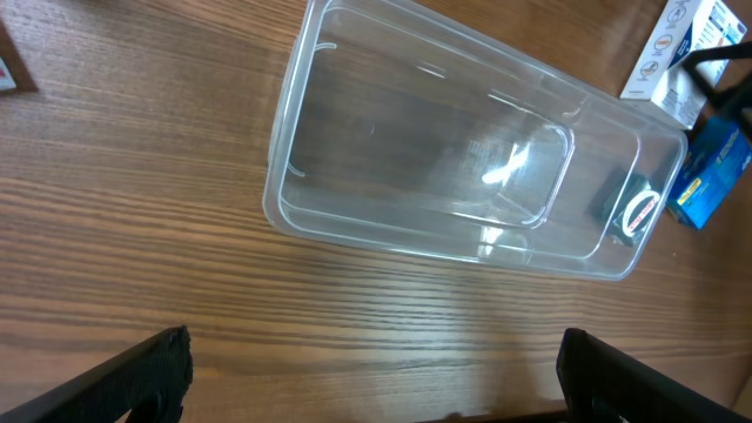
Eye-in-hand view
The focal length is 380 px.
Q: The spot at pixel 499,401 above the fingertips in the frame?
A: no
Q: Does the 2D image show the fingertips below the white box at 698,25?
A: yes
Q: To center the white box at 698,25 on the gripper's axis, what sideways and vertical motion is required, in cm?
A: 30 cm right, then 7 cm up
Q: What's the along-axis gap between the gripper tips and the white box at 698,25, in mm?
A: 320 mm
